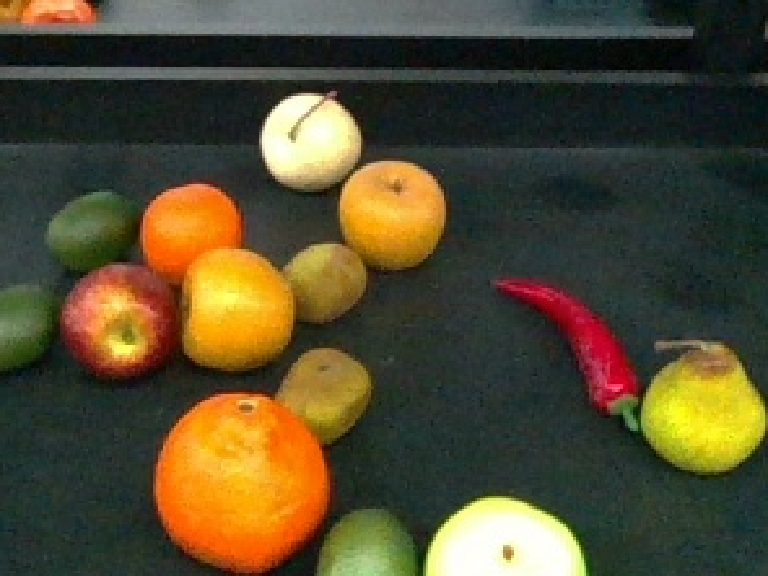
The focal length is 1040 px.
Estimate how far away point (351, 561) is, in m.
0.553
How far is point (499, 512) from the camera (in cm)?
56.9
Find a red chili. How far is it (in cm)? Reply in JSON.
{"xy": [611, 380], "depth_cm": 70.0}
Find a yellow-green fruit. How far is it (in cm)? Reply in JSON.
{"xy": [704, 411], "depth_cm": 64.1}
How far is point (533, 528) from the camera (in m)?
0.559
